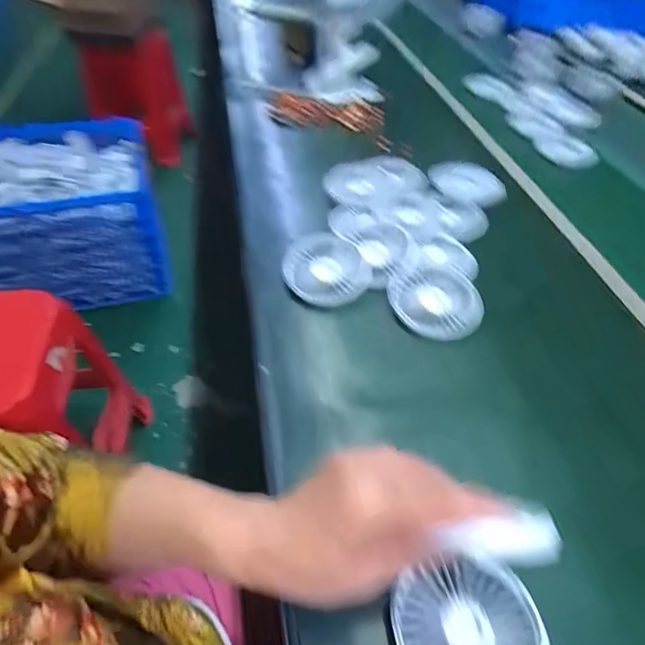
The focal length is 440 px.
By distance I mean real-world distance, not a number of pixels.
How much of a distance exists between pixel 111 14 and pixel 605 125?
4.411ft

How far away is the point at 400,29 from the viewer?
43.55 inches

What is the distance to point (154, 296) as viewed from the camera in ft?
4.589

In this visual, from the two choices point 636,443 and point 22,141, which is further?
point 22,141

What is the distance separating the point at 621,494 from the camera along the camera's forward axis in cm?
33.6

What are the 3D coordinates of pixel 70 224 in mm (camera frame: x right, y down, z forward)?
(-646, -251, 1115)

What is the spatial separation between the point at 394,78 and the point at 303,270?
3.509 ft

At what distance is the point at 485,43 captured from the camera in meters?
1.386

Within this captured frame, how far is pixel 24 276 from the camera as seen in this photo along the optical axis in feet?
3.816

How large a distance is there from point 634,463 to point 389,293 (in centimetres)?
25.2

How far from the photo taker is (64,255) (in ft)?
3.885

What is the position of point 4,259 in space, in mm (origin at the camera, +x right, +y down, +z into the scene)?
(-819, -163, 1122)

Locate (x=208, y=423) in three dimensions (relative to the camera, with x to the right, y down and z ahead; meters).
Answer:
(-0.296, 0.261, 1.126)

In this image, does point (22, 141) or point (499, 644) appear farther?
point (22, 141)

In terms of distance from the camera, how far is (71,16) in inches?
62.23

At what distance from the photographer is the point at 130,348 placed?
1269 mm

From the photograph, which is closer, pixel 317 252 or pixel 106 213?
pixel 317 252

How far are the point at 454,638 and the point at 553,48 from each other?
1411mm

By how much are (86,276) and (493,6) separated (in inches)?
56.65

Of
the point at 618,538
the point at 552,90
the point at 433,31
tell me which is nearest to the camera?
the point at 618,538

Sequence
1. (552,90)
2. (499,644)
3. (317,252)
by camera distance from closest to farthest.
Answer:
(499,644) → (317,252) → (552,90)

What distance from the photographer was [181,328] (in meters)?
1.330

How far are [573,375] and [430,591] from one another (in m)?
0.216
